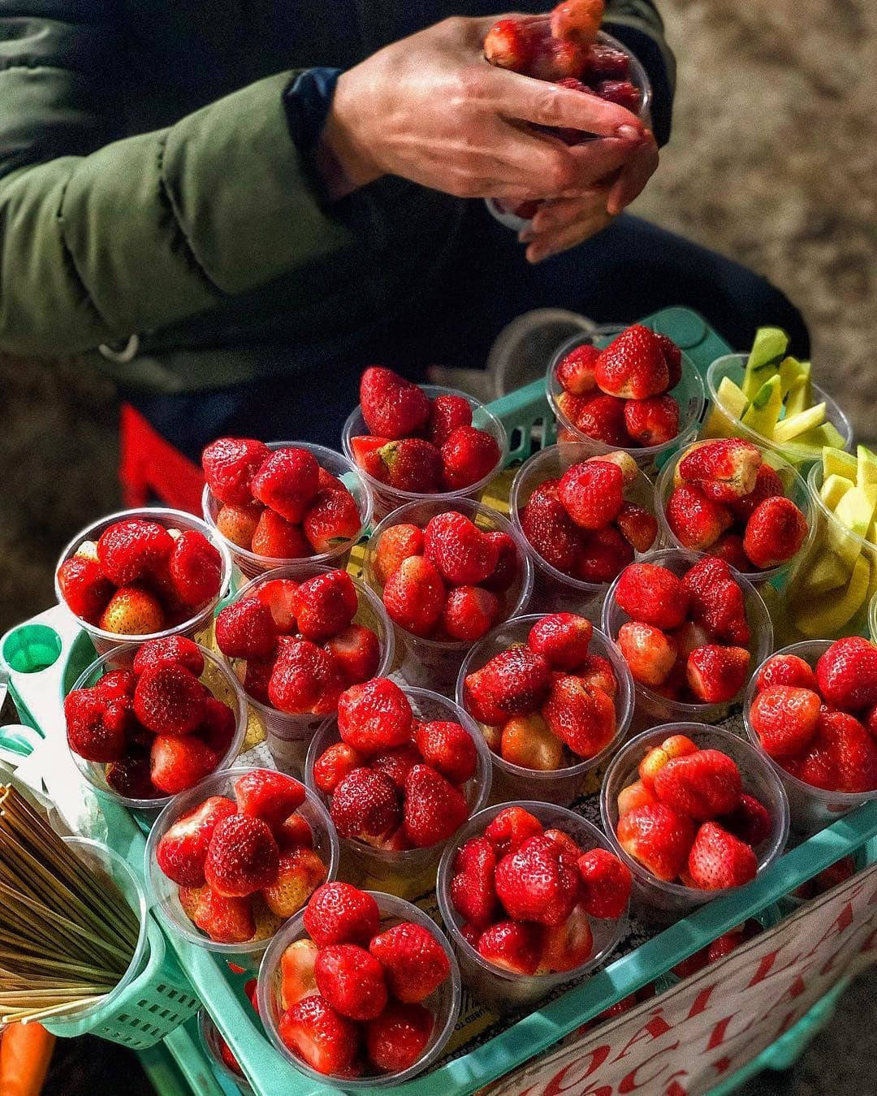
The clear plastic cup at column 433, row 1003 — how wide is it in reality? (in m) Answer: I'd say 0.090 m.
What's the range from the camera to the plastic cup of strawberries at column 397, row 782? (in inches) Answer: It's about 29.9 in away.
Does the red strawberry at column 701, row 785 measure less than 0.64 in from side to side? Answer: nope
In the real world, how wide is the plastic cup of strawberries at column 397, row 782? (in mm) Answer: roughly 85 mm
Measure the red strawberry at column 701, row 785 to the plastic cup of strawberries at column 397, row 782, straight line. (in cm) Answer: approx 14.0 cm
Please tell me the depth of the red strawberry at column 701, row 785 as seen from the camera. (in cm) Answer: The red strawberry at column 701, row 785 sits about 76.2 cm away.
